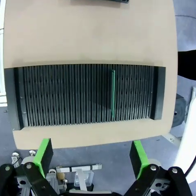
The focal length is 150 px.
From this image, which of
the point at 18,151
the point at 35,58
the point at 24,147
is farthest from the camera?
the point at 18,151

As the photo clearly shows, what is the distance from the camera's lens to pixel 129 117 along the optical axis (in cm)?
47.2

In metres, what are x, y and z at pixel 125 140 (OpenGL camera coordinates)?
(0.102, -0.155, -0.513)

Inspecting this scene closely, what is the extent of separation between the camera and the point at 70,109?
0.420 meters

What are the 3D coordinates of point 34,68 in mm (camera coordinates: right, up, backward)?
(-173, 84, -370)

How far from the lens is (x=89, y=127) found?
1.526 feet

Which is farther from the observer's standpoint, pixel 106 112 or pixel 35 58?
pixel 106 112

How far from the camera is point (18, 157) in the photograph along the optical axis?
1.280 metres

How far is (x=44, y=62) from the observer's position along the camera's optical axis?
1.287 ft

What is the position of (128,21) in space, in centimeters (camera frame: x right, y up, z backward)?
(10.1, 24.7, -42.2)

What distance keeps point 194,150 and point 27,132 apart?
2.740ft

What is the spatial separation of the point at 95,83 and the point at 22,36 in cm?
25.7

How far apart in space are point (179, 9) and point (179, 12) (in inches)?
1.67

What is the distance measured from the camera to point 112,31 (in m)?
0.418

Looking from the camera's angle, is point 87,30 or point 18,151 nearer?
point 87,30

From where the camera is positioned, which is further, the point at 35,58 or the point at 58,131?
the point at 58,131

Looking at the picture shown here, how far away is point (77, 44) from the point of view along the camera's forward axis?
404mm

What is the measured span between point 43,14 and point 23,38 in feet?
0.305

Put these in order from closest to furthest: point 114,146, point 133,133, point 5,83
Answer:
point 5,83 < point 133,133 < point 114,146

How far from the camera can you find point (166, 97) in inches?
20.34

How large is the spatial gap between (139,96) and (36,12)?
41.6cm

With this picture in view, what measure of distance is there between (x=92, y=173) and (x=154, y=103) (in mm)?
1349

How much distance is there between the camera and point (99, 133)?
1.571 feet
